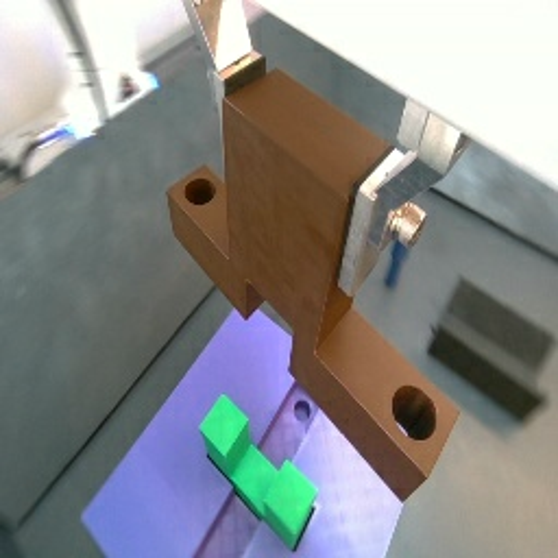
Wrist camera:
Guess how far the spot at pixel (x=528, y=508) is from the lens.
Somewhere near 13.9 inches.
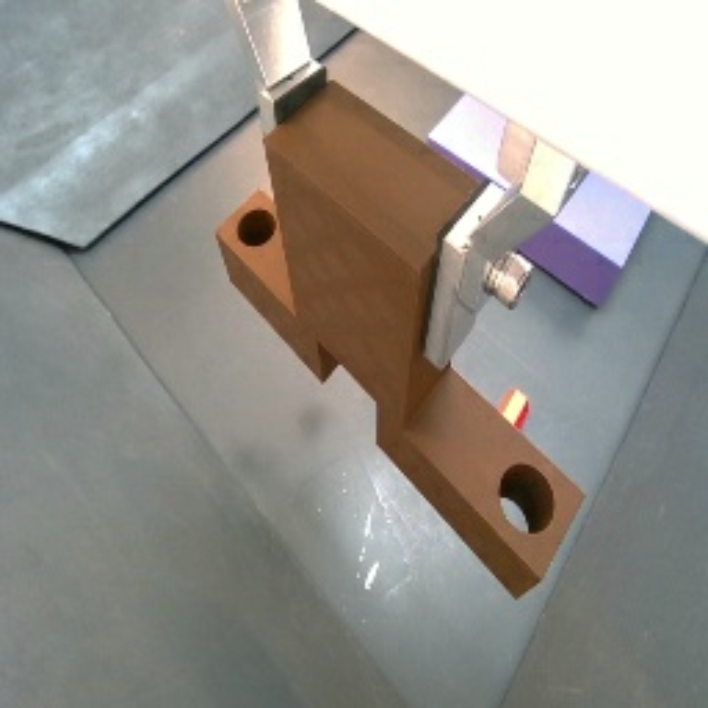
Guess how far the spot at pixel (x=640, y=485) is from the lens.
Somewhere near 14.1 inches.
